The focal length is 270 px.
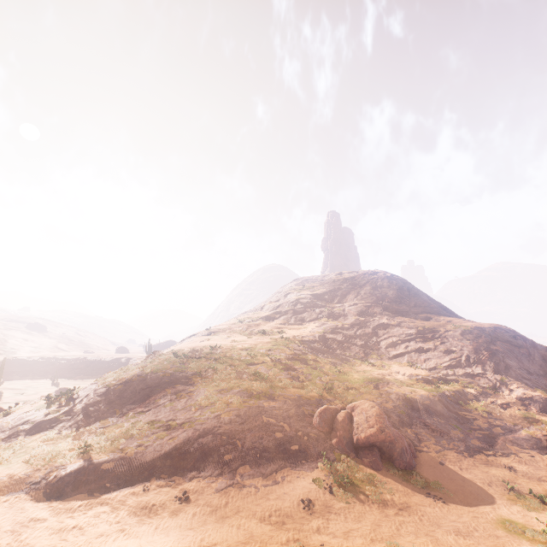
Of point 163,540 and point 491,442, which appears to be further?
point 491,442

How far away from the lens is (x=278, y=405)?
59.4ft

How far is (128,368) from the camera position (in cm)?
2228

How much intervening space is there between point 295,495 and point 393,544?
4231 mm

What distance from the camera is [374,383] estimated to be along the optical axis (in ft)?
75.0

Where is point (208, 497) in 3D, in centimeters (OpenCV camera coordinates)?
(-286, 995, 1213)

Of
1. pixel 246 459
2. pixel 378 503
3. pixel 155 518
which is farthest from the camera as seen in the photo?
pixel 246 459

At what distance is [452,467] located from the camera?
15234 mm

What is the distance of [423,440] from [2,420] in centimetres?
2697

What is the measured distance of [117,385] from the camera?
19.8 metres

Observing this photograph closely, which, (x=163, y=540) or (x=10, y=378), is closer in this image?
(x=163, y=540)

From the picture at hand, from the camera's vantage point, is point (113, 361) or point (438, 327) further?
point (113, 361)

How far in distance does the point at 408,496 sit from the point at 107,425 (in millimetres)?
16850

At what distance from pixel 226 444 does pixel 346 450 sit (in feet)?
22.1

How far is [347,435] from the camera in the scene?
52.5 ft

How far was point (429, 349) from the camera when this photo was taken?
104ft

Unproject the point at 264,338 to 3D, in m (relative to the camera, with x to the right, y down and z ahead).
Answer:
(-1.08, 7.78, 32.97)

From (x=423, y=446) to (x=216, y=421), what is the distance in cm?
1272

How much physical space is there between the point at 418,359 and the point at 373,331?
7.17 meters

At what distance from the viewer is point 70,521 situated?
424 inches

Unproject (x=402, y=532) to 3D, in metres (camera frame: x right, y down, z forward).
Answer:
(5.04, 10.06, 10.64)

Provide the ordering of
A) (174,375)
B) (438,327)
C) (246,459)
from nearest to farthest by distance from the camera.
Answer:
1. (246,459)
2. (174,375)
3. (438,327)

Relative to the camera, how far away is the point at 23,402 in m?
33.5
